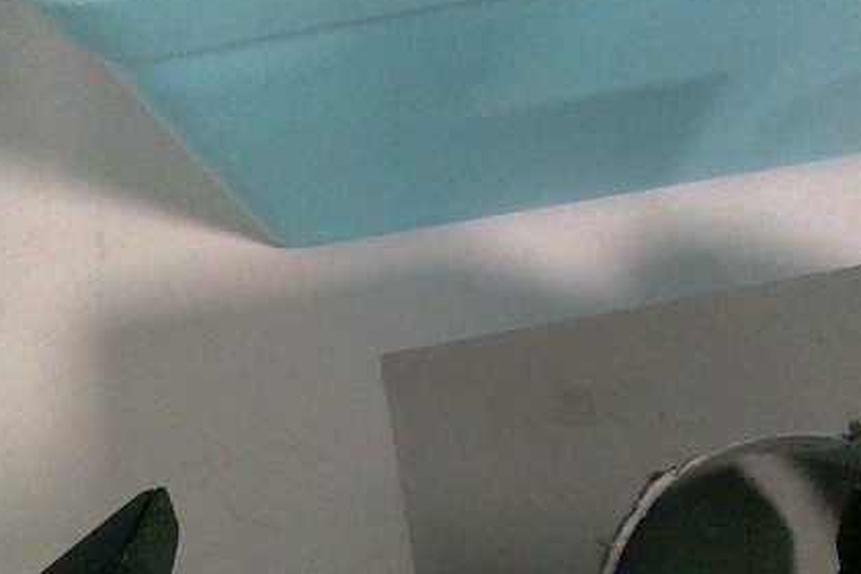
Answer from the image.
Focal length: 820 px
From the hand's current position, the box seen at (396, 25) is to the left.
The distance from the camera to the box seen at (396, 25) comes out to 11 cm.
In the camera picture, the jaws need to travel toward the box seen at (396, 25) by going up.
